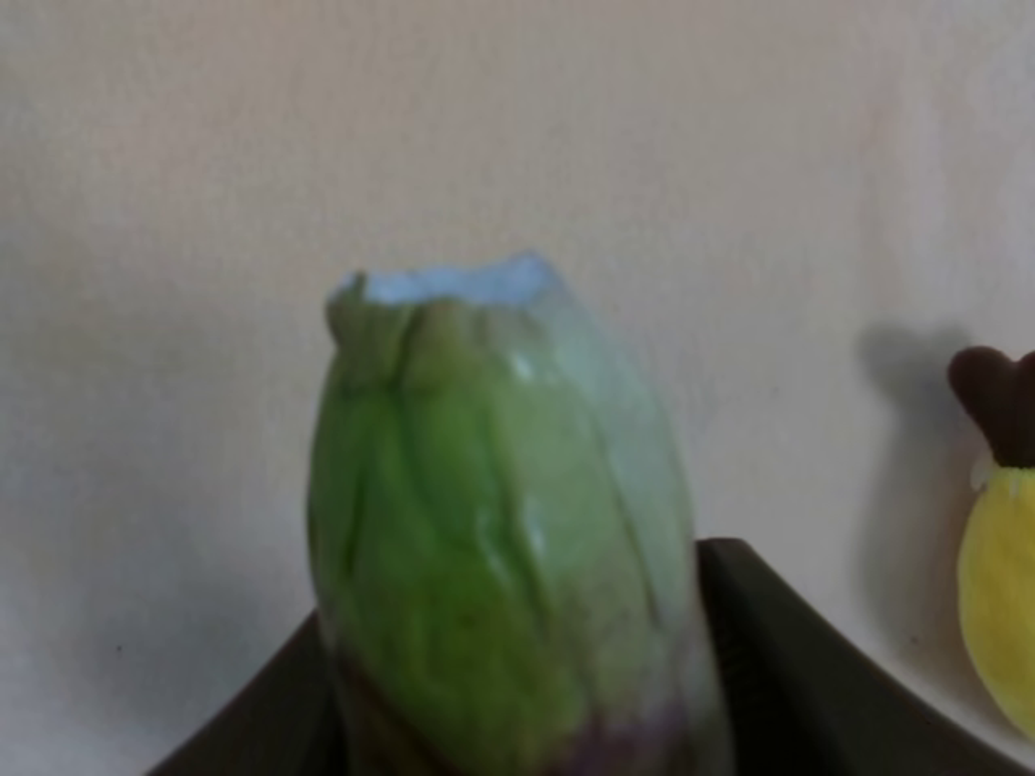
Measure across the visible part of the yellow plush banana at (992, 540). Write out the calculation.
Real size ≈ 7.9 cm
Edge pixels: (992, 350), (992, 695)
Size in pixels = 695 - 350 = 345 px
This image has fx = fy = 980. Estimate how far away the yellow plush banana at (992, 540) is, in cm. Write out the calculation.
Depth = focal length × real size / size in pixels = 980 × 7.9 / 345 = 22.4 cm
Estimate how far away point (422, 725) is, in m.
0.082
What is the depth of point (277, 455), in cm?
22.9
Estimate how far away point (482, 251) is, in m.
0.225
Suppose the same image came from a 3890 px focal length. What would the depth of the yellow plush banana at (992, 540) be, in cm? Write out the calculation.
Depth = focal length × real size / size in pixels = 3890 × 7.9 / 345 = 89.1 cm
